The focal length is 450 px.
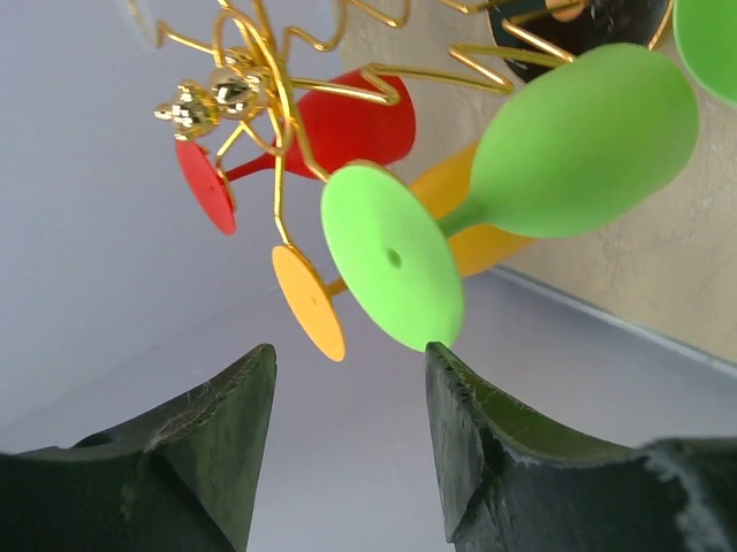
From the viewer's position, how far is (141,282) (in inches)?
23.10

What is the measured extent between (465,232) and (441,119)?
30.9 centimetres

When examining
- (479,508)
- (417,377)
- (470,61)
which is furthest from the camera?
(417,377)

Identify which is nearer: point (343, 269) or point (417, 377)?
point (343, 269)

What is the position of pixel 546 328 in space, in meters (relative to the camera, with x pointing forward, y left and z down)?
(0.537, -0.207, 0.058)

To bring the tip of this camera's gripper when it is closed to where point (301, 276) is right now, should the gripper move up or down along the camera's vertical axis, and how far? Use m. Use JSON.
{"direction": "up", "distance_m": 0.027}

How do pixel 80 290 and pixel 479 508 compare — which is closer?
pixel 479 508

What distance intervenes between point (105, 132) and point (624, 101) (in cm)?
53.0

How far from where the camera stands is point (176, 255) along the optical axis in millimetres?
605

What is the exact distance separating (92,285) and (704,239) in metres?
0.651

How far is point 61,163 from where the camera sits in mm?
492

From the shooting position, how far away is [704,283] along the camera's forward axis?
382 mm

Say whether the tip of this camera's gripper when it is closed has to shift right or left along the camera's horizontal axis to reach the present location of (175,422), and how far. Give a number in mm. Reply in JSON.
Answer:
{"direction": "left", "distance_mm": 29}

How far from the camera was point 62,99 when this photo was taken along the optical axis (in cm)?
47.3

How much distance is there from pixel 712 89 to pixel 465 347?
393 millimetres

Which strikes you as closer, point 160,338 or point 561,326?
point 561,326

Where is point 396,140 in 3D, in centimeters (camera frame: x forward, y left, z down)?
(37.0, -1.9, -11.5)

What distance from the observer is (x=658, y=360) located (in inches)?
18.01

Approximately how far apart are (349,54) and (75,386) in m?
0.573

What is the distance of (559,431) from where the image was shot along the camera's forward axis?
77mm

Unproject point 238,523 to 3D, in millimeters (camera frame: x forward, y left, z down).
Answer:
(106, 32, 58)

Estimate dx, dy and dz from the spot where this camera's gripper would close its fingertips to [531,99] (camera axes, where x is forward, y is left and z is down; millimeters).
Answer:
(44, -76, -103)

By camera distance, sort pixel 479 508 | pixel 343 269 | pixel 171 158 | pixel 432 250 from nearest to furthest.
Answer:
pixel 479 508, pixel 432 250, pixel 343 269, pixel 171 158

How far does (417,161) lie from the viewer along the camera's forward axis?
60.4 centimetres

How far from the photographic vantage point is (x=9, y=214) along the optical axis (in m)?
0.480

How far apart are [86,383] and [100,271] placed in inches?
6.19

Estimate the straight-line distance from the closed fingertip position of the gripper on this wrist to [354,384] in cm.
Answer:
38.9
